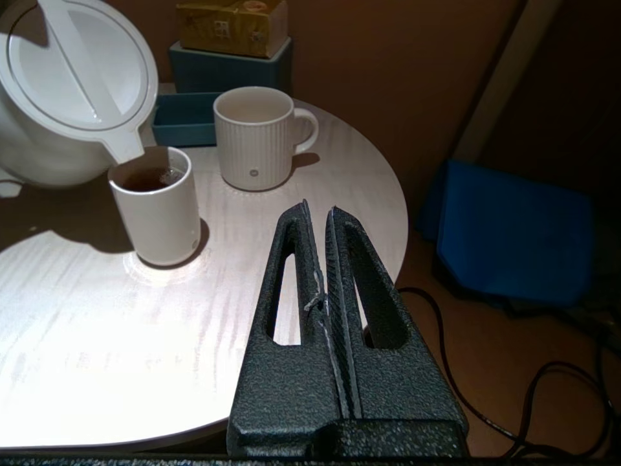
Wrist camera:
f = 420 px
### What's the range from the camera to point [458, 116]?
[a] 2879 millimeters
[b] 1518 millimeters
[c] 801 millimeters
c

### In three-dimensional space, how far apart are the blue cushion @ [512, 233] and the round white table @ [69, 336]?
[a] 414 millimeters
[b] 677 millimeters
b

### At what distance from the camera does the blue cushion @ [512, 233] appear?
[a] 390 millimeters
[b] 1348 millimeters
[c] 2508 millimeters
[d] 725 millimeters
d

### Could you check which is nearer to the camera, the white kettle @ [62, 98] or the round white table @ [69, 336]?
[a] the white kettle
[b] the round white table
a

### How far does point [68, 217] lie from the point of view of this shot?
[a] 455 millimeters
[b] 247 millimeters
a

